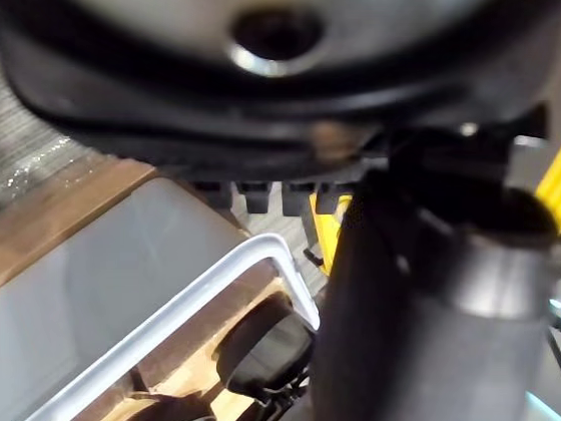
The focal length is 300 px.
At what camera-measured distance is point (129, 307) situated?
389mm

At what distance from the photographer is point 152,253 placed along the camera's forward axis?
44.5 cm

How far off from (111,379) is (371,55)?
0.436 meters

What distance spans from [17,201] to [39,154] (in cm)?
11.5

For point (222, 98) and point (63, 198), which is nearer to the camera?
point (222, 98)

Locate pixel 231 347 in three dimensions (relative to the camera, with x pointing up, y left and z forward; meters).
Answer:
(-0.191, 0.067, 0.405)

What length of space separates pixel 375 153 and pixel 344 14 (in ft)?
0.076

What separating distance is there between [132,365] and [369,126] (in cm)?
41.5

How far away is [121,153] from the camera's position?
0.061 m

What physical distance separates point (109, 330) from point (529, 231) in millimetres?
443

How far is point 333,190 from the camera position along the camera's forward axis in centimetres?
10.1

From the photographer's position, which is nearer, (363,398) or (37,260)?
(363,398)

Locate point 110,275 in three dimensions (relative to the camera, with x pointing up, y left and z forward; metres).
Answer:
(-0.098, 0.255, 0.445)

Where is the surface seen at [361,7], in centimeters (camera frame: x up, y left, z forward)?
(2.7, -1.1, 4.1)

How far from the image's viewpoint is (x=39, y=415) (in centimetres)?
32.8

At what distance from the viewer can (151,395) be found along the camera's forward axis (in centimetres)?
38.5

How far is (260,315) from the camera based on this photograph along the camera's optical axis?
0.415 meters

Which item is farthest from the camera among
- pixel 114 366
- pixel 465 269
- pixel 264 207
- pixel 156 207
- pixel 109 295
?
pixel 156 207

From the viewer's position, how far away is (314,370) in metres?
0.070

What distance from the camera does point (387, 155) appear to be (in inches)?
2.20

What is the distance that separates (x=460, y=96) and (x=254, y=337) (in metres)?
0.406

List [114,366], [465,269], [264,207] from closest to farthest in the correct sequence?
1. [465,269]
2. [264,207]
3. [114,366]

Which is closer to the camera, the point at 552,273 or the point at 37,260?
the point at 552,273
